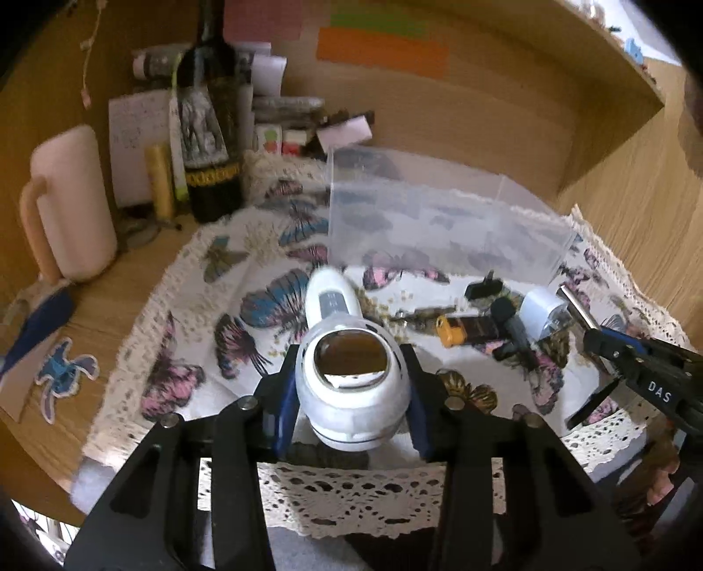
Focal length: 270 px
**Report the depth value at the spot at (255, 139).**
approximately 28.7 centimeters

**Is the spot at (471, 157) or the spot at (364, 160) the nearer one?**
the spot at (364, 160)

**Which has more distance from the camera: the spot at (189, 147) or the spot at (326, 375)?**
the spot at (189, 147)

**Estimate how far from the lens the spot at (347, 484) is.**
approximately 9.9 centimeters

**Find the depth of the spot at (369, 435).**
approximately 7.9 centimeters

